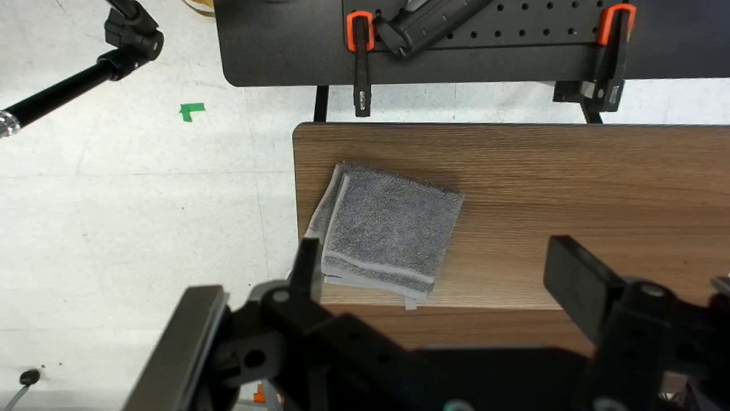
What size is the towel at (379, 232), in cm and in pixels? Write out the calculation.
True size: about 18.5 cm
Endpoints: (314, 213), (445, 252)
Apparent size = sqrt((445 - 314)^2 + (252 - 213)^2) = 137 px
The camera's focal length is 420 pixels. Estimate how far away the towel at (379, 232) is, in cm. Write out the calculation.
Depth = focal length * true size / apparent size = 420 * 18.5 / 137 = 56.7 cm
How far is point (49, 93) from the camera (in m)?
0.330
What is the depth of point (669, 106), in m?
1.197
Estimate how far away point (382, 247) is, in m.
0.564
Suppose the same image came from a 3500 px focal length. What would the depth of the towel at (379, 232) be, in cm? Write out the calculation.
Depth = focal length * true size / apparent size = 3500 * 18.5 / 137 = 472.6 cm
